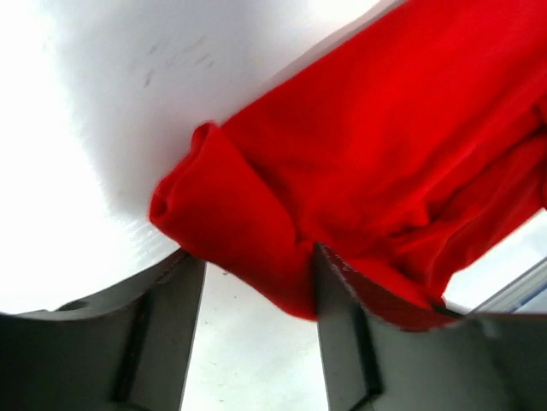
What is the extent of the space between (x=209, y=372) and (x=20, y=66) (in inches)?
8.49

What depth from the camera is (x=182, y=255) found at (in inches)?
4.73

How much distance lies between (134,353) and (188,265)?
0.047 metres

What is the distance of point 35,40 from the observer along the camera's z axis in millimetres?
102

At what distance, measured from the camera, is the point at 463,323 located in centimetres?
3.9

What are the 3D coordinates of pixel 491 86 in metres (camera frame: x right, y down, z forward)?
(0.117, -0.064, 0.177)

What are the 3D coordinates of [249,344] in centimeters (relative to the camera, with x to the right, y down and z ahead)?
(-1.6, 9.9, 24.2)

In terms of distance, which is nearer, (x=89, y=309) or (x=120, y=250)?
(x=89, y=309)

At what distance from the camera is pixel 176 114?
13.2 cm

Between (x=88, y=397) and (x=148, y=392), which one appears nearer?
(x=88, y=397)

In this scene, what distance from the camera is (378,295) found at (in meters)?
0.087

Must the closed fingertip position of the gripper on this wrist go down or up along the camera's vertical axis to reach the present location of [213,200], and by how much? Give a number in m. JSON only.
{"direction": "up", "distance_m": 0.020}

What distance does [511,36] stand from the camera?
0.159m

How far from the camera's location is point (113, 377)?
67mm

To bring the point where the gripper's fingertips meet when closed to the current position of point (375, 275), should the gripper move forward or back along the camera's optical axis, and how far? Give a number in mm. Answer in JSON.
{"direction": "forward", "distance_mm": 55}

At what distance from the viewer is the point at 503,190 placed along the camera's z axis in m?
0.238

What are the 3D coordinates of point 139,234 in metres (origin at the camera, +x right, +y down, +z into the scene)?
(-0.061, 0.012, 0.155)

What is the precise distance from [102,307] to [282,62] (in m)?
0.111

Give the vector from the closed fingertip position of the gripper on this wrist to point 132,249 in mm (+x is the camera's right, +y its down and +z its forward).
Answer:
(-61, 2, 9)

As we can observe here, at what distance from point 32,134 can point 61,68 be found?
0.026 meters

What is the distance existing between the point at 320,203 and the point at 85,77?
0.377ft

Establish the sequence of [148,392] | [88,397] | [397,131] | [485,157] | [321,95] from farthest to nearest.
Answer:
1. [485,157]
2. [397,131]
3. [321,95]
4. [148,392]
5. [88,397]

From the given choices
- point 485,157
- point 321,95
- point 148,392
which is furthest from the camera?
point 485,157

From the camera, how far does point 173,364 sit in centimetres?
10.4

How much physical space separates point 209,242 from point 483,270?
30.9 centimetres

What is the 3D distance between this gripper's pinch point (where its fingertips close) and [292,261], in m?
0.016

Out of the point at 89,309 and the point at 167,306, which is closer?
the point at 89,309
